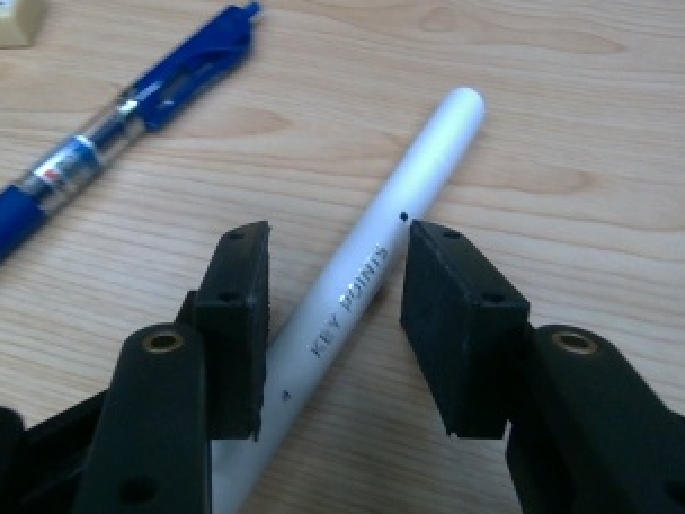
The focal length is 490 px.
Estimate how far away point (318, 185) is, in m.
0.130
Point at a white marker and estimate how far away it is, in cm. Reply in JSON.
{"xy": [312, 337], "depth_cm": 10.1}
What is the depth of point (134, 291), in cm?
11.5
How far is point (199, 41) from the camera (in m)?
0.145
